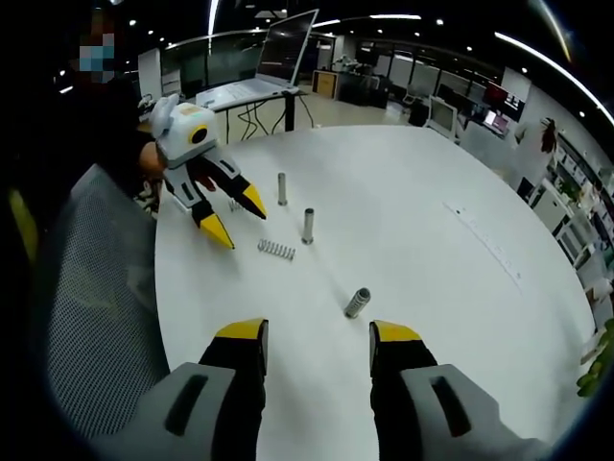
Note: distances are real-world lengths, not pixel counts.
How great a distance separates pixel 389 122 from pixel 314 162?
3.944 metres

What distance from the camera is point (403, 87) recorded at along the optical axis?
4.122 meters

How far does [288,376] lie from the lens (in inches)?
6.83

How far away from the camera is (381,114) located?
148.70 inches

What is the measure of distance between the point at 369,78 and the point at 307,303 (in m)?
5.635

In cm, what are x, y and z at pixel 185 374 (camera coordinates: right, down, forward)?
(-4.7, 5.1, 5.0)

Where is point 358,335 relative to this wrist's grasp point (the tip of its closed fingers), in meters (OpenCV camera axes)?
(0.046, 0.054, 0.084)

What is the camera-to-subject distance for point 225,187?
0.830ft

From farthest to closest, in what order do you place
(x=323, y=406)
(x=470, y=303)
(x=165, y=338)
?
(x=470, y=303) → (x=165, y=338) → (x=323, y=406)

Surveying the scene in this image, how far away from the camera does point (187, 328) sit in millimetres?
191

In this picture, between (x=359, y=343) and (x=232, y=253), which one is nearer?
(x=359, y=343)

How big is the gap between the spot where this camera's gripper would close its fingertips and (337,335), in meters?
0.100

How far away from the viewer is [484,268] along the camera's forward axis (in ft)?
0.927

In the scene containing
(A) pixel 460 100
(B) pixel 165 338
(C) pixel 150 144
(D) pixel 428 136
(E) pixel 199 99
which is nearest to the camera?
(B) pixel 165 338

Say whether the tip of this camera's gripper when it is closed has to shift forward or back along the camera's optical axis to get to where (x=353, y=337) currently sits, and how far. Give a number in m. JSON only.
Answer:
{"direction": "forward", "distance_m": 0.083}

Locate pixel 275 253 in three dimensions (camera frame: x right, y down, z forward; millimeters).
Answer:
(-54, 25, 278)

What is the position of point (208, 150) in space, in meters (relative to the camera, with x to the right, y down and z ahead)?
(-0.143, -0.114, 0.231)

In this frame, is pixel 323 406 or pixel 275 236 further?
pixel 275 236

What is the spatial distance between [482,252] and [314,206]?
0.353m

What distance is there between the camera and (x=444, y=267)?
0.920 feet

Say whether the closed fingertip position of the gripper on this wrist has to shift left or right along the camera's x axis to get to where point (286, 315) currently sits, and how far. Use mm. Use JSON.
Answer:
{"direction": "left", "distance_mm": 37}

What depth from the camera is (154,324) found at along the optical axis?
0.660 feet

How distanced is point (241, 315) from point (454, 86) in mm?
6234

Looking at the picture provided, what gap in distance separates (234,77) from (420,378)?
6393mm

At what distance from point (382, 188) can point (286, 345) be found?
1.137 ft

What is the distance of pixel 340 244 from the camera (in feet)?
0.976

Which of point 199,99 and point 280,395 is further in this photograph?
point 199,99
